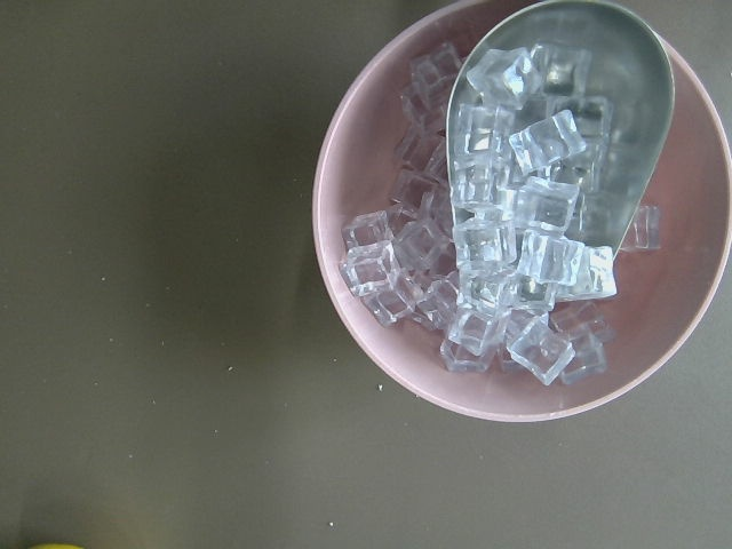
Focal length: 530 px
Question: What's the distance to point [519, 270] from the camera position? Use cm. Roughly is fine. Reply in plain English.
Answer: From the viewpoint of this photo, point [519, 270] is 26 centimetres away.

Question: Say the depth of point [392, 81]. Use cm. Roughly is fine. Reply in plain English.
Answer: Point [392, 81] has a depth from the camera of 26 centimetres.

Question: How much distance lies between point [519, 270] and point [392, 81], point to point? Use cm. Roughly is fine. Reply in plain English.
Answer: Between point [519, 270] and point [392, 81], the distance is 11 centimetres.

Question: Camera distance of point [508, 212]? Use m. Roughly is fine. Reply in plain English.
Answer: The range from the camera to point [508, 212] is 0.25 metres.

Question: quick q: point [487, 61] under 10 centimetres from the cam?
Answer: Nope.

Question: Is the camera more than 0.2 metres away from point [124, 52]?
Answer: Yep.

